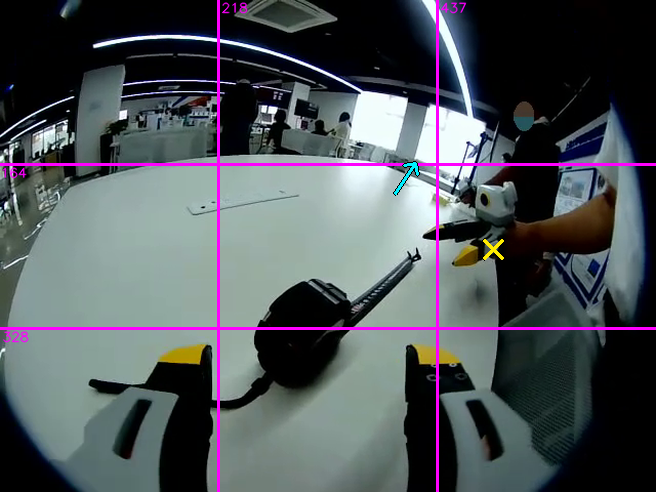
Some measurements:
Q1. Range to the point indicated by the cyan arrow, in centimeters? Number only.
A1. 472.6

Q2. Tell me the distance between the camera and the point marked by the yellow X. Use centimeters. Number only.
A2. 28.5

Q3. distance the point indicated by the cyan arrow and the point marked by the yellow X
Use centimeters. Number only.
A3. 538.4

